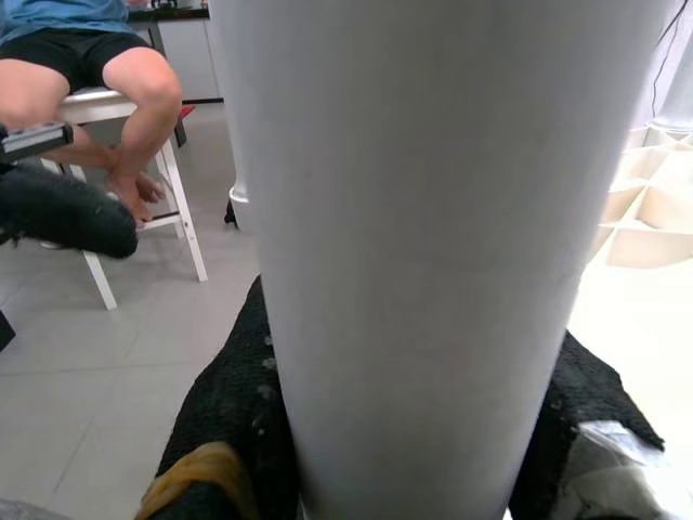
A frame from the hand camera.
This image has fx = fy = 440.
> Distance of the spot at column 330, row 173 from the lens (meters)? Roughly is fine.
0.05m
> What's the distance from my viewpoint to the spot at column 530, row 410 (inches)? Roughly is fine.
2in
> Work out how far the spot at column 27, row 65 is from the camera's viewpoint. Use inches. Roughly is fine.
36in
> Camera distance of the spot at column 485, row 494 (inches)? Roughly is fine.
2in
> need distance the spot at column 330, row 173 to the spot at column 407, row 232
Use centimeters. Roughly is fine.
1cm
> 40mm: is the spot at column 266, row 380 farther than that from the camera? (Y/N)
Y
